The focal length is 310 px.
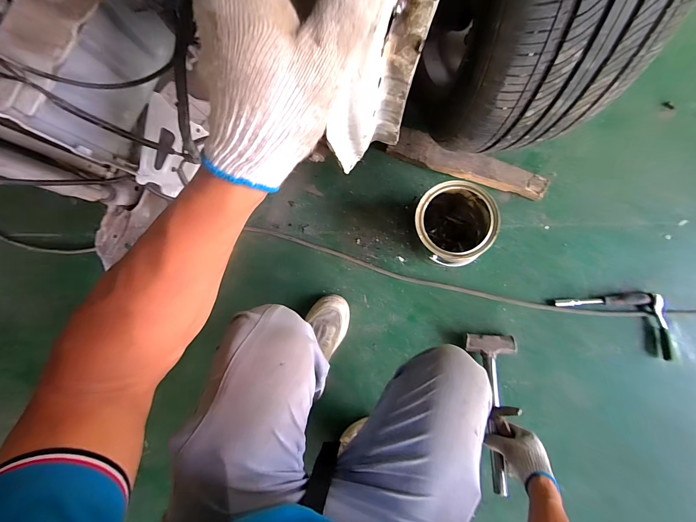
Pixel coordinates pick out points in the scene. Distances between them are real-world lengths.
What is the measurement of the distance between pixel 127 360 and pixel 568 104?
56.8 cm

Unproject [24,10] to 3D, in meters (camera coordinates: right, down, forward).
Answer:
(-0.290, -0.225, 0.276)

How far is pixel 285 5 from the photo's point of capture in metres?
0.150

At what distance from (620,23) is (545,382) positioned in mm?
699

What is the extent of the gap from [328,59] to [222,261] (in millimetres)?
158

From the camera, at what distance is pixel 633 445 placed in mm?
689

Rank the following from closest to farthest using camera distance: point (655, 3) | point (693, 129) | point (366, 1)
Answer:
point (366, 1), point (655, 3), point (693, 129)

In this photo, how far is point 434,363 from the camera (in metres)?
0.482

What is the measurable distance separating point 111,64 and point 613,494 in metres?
1.163

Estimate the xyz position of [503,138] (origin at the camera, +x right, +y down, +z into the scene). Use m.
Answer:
(0.245, -0.194, 0.489)

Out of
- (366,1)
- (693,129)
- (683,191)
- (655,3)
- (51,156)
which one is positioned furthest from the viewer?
(683,191)

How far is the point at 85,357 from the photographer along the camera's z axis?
0.751 feet

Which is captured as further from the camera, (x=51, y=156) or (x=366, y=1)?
(x=51, y=156)

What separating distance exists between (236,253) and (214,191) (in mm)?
655

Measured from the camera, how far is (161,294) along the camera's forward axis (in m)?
0.223

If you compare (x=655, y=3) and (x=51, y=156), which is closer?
(x=655, y=3)

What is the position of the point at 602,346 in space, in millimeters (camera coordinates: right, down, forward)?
(576, 194, 700)

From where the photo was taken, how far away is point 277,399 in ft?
1.078

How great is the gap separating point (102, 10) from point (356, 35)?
288 mm

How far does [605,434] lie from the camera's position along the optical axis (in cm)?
70.5

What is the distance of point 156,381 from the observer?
0.891ft

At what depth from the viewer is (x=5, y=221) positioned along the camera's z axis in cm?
94.1
